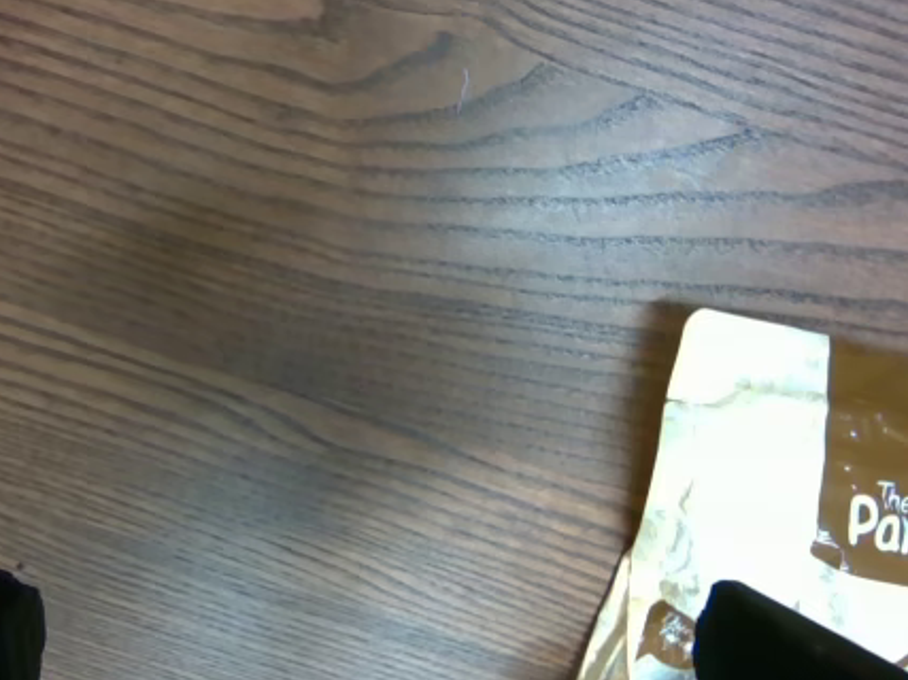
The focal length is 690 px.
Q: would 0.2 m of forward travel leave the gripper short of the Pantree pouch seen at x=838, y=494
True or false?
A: False.
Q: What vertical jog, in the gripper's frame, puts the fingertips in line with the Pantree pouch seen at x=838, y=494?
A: 0.043 m down.
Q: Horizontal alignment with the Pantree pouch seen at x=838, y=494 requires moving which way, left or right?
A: Right.
